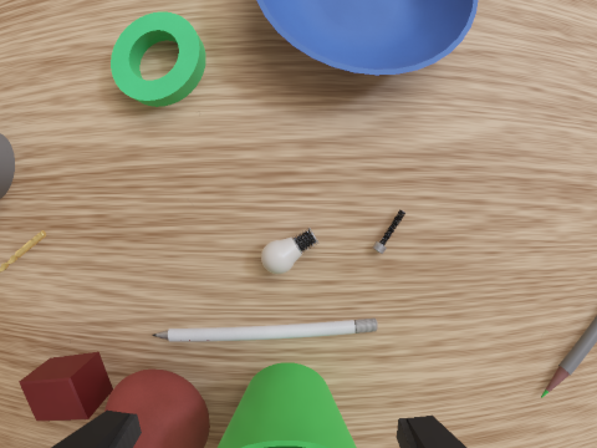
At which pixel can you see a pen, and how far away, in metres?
(269, 331), 0.237 metres

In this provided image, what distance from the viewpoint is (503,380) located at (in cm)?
25.3

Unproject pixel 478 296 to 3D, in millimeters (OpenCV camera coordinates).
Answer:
(121, 49, 246)

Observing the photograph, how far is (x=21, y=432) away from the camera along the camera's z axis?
0.25 metres

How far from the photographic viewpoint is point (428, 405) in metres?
0.25

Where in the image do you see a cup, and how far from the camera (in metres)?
[287, 412], 0.172 metres

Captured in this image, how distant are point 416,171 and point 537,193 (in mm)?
93

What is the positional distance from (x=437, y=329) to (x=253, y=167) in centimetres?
15.8

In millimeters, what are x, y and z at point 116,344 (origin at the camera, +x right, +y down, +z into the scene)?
(-125, 82, 245)

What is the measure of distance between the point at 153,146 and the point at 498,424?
32.1 centimetres

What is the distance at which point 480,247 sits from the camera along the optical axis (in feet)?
0.80

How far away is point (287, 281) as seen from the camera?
0.24m

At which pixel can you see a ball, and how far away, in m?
[163,410], 0.193 m

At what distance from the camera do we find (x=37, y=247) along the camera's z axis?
0.24 meters

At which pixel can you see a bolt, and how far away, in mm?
(388, 233), 236 mm

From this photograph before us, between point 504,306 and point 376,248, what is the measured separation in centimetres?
10.6

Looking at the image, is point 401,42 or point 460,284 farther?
point 460,284

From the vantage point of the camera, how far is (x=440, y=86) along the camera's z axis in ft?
0.76

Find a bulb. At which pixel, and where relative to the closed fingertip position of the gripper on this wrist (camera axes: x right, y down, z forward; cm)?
[286,252], offset (0.2, -3.8, 13.1)

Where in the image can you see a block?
[67, 387]

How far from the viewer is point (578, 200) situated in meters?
0.24
